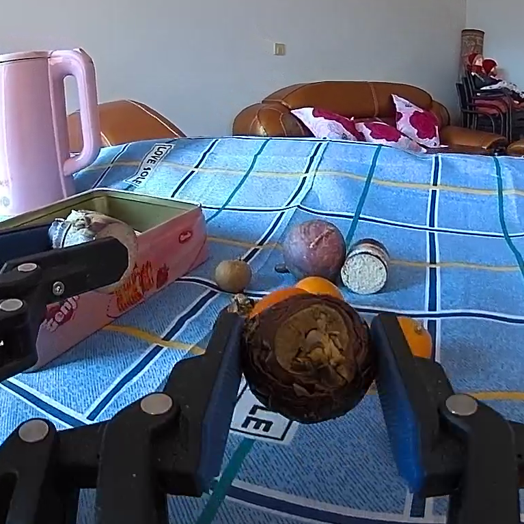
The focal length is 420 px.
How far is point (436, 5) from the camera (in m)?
3.788
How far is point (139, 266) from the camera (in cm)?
27.9
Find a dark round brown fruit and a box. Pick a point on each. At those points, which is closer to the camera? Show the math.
Dark round brown fruit: at (307, 358), depth ≈ 9.9 cm
Box: at (162, 243), depth ≈ 29.9 cm
Comparison: 9.9 < 29.9
Closer: dark round brown fruit
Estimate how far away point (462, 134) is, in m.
3.350
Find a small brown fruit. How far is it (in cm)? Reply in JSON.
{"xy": [233, 274], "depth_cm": 29.5}
